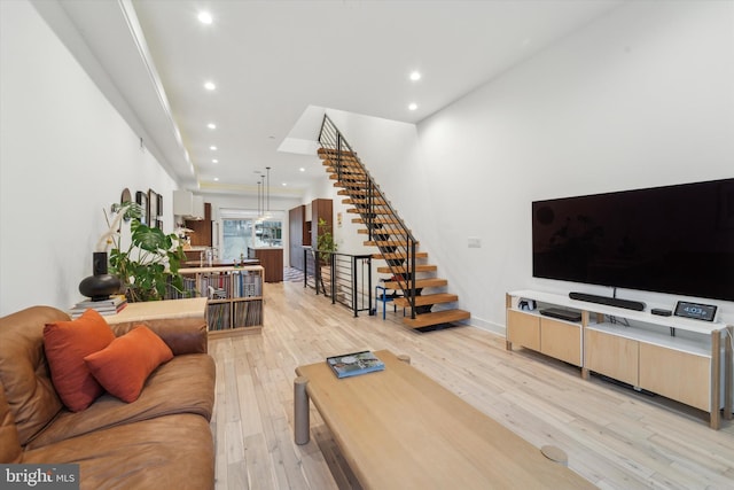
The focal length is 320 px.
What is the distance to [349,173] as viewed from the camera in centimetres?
654

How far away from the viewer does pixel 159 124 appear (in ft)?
14.0

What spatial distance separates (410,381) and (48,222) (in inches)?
97.2

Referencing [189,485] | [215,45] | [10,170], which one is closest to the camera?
[189,485]

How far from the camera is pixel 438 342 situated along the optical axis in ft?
12.2

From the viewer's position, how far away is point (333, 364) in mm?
1999

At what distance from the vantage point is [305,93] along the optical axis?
4211 mm

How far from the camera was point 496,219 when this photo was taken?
395 centimetres

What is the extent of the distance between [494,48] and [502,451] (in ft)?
11.7

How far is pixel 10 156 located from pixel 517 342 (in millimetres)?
4083

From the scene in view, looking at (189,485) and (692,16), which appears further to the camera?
(692,16)

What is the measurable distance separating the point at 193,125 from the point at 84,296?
12.3ft

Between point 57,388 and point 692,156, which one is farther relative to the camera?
point 692,156

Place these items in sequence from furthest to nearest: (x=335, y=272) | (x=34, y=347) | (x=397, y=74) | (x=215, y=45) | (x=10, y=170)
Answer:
(x=335, y=272) → (x=397, y=74) → (x=215, y=45) → (x=10, y=170) → (x=34, y=347)

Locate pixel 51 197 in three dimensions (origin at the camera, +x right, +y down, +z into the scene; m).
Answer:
(-2.04, -0.30, 2.05)

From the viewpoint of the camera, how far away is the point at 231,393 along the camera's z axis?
8.38 feet

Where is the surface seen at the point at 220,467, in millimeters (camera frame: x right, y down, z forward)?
(-797, 1213, 1730)

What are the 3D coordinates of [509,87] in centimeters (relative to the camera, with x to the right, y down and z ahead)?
(169, -186, 375)

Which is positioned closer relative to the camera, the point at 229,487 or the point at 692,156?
the point at 229,487

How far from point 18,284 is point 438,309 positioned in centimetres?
437

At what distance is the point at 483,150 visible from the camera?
4113mm

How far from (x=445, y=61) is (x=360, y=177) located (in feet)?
11.3

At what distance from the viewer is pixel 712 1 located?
2246 mm
